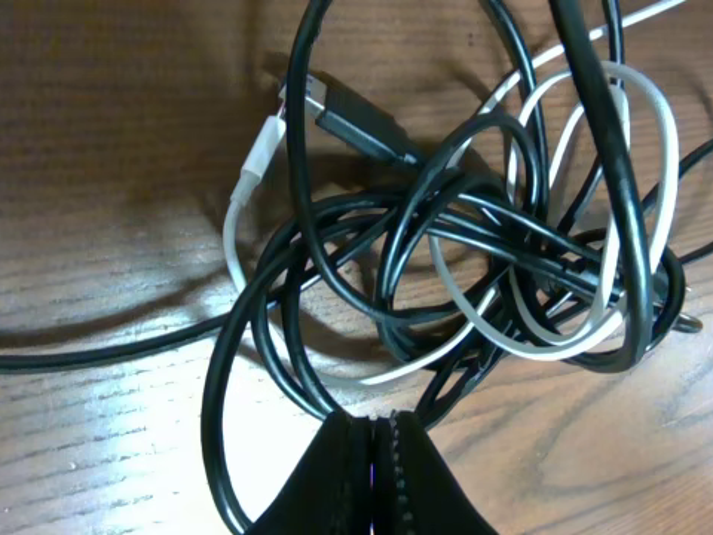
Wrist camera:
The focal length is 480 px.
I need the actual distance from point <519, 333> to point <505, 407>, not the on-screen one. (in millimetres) roughly 46 millimetres
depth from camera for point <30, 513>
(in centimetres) I'd say 13.7 centimetres.
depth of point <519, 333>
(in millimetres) Estimated at 174 millimetres.
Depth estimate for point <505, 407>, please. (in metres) Somewhere near 0.204 metres.
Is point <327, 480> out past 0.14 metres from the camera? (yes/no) no
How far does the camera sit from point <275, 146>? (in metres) 0.136 metres.
